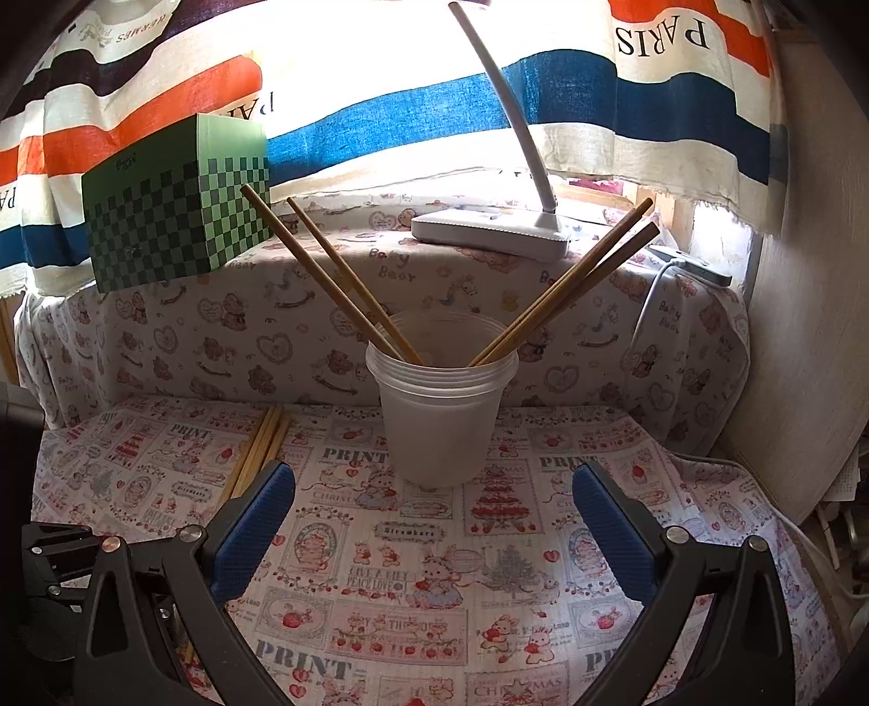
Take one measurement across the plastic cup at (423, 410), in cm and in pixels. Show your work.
Physical size ≈ 13.1 cm
Edge pixels: (401, 476), (458, 312)
Size in the image = √((458 - 401)² + (476 - 312)²) = 174 px
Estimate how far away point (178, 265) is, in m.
0.206
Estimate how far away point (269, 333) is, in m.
0.266
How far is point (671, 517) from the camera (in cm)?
18.9
